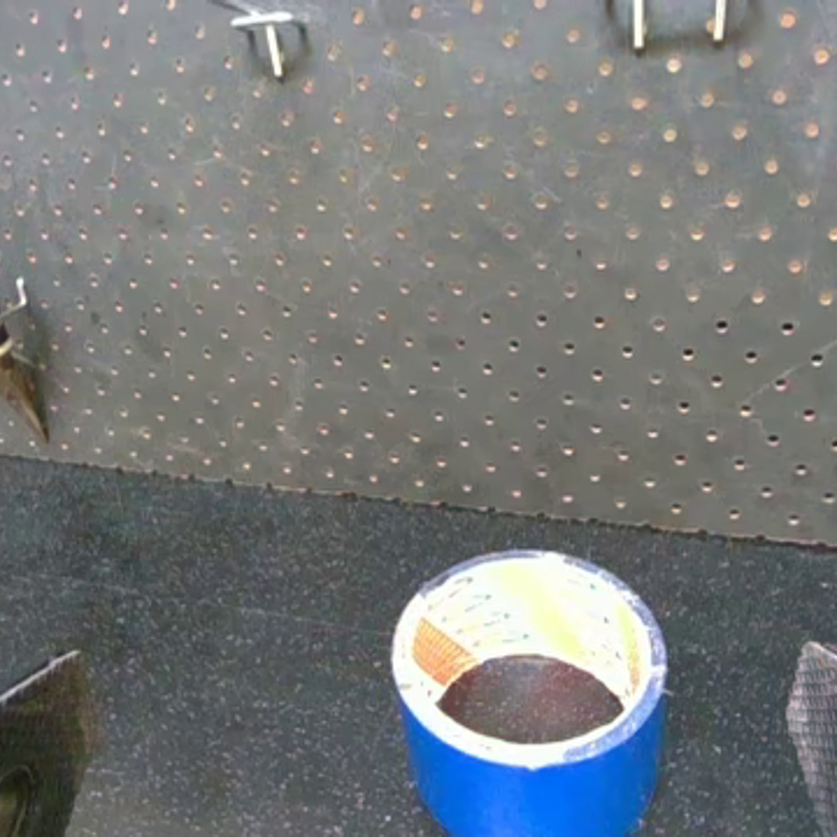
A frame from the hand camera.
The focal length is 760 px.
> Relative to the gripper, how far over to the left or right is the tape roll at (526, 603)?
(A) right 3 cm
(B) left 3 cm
A
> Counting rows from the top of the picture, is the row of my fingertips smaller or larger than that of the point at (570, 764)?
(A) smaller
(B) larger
A
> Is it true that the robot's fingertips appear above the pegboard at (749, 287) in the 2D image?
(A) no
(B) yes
A
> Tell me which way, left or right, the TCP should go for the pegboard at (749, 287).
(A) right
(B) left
A
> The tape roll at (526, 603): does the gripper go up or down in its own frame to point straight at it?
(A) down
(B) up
A
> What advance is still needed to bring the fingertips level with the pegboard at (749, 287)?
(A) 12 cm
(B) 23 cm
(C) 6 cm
B
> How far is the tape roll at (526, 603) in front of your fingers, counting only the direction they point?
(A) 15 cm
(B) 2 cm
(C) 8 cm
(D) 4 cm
A
